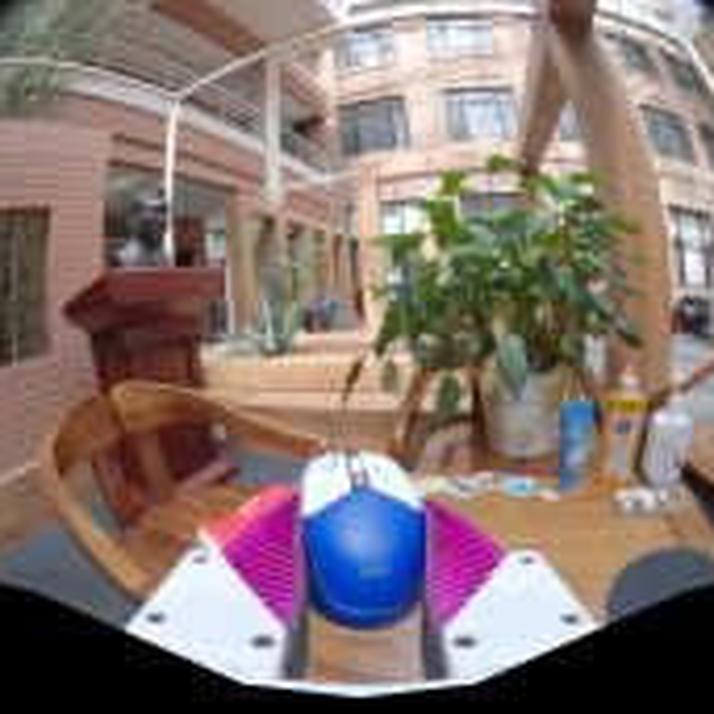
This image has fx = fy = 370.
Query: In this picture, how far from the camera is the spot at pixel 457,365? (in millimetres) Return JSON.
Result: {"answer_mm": 998}
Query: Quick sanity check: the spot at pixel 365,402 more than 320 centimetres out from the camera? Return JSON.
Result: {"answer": false}
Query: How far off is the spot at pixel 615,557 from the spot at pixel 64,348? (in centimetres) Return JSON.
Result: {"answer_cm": 226.0}
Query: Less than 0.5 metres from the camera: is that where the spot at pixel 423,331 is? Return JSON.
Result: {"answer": false}
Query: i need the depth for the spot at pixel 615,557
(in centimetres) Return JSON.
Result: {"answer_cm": 34.1}
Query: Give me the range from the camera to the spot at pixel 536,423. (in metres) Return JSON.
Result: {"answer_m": 0.939}
